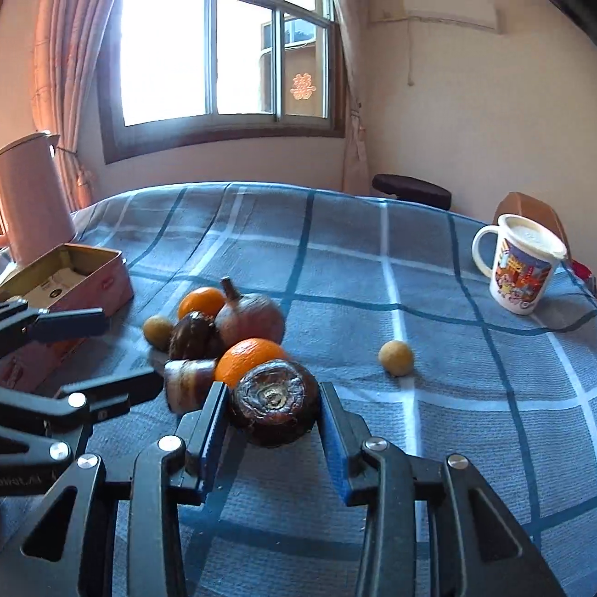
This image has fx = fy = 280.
<question>If someone pokes the right side of the dark brown round fruit at (275,401) from the camera's perspective, does it slide farther or closer with respect to the small yellow fruit at (395,355)?</question>
<answer>farther</answer>
<question>If a detector's box for the small yellow fruit at (395,355) landed squarely on the dark brown round fruit at (275,401), is the box displaced to the right or left of where it belongs?</question>
<answer>left</answer>
<question>Moving straight at a fixed speed, which of the small yellow fruit at (395,355) or the dark brown round fruit at (275,401) would take the camera fewer seconds to touch?</question>
<answer>the dark brown round fruit</answer>
<question>If someone denied that the small yellow fruit at (395,355) is nearer the camera than the dark brown round fruit at (275,401), would they be right or wrong?</question>
<answer>right</answer>
